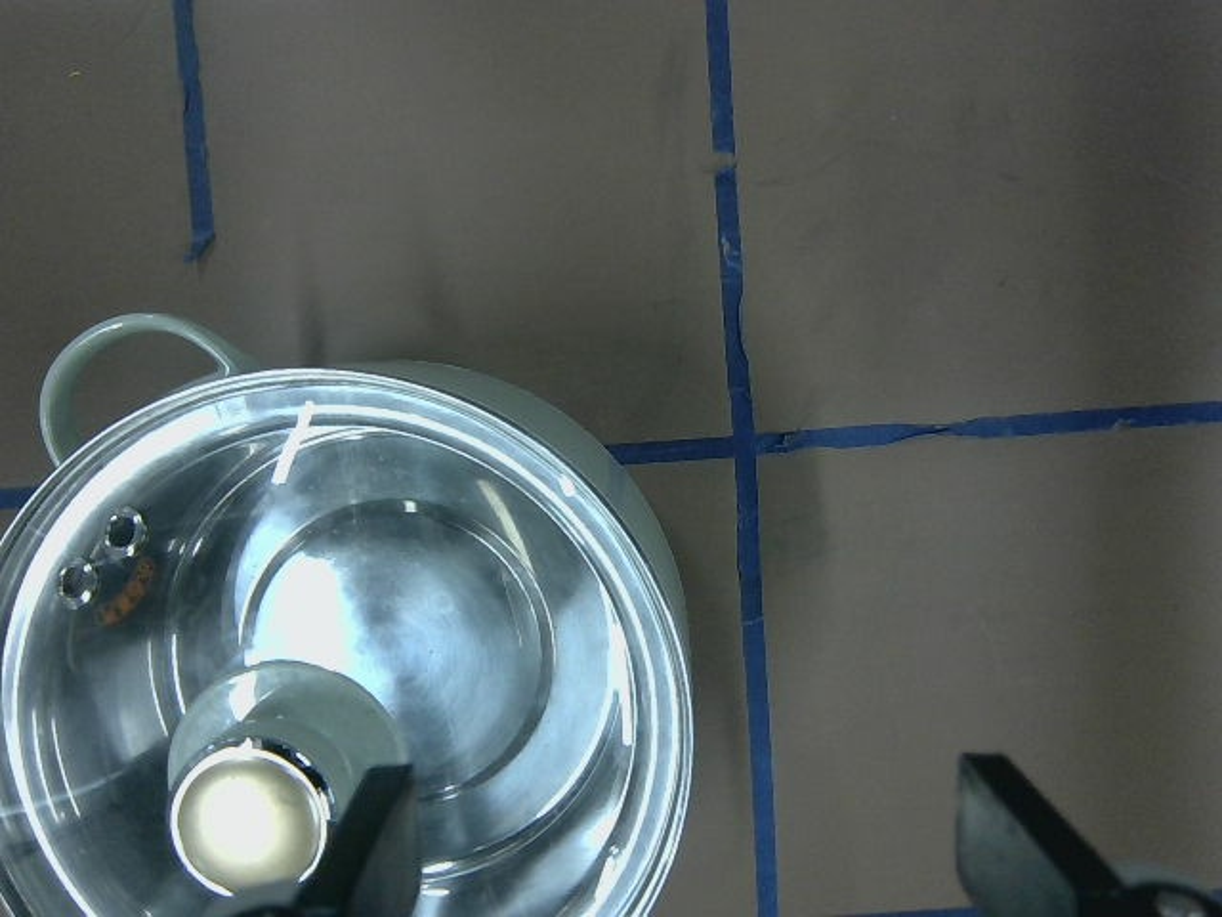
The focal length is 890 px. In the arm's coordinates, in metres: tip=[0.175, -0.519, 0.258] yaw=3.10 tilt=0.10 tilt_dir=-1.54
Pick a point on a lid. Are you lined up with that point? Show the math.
Lid: pixel (363, 526)
Spot straight below the gripper: (656, 634)
Gap right in the picture ≈ -0.119 m
Gap up in the picture ≈ 0.029 m
Picture right, in the arm's axes = (cos(yaw), sin(yaw)) = (cos(3.10), sin(3.10)) = (-0.999, 0.042)
Picture up, in the arm's axes = (-sin(yaw), cos(yaw)) = (-0.042, -0.999)
Move = gap right × picture right + gap up × picture up = -0.119 × (-0.999, 0.042) + 0.029 × (-0.042, -0.999) = (0.118, -0.034) m
Goal = tip + move = (0.175, -0.519) + (0.118, -0.034) = (0.293, -0.553) m
Length of the move = √(0.118² + (-0.034)²) = 0.123 m
Lined up (within 0.02 m)? 0.123 ≥ 0.02, so no
